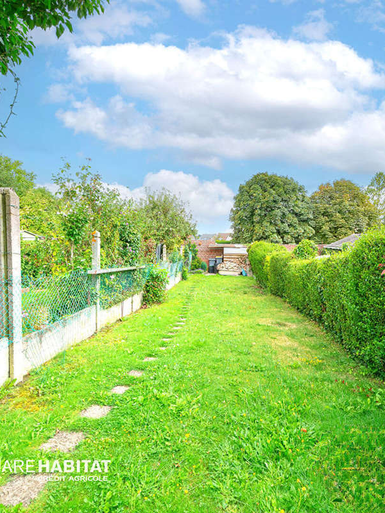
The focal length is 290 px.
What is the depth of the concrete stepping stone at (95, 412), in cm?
300.4
